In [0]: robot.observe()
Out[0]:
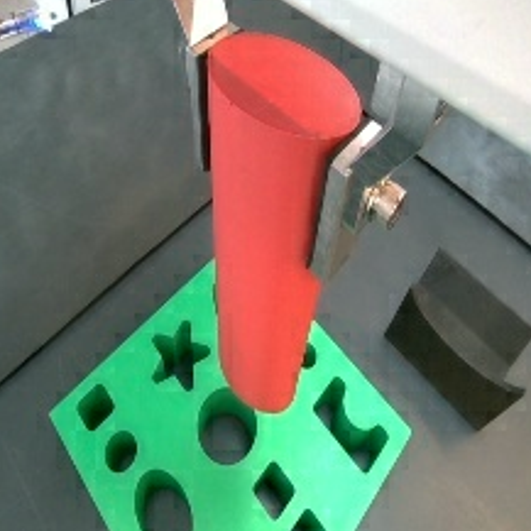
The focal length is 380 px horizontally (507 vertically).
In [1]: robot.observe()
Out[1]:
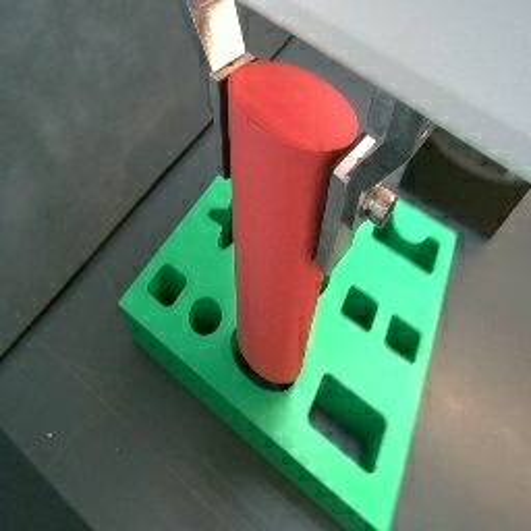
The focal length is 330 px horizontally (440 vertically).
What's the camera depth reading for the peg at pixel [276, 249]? 144 mm
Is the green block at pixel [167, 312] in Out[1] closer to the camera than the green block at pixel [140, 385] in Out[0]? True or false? true
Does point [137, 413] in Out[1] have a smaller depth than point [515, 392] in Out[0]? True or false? true
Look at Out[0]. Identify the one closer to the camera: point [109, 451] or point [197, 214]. point [109, 451]
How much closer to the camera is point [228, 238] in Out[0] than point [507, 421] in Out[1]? 141 mm
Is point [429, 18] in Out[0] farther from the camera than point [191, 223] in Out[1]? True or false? false
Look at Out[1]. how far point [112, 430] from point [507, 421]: 351 mm
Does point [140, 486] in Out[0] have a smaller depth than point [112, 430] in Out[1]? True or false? false
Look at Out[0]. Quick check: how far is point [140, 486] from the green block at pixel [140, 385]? 65 mm
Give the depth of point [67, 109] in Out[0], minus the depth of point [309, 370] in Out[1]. 142 mm
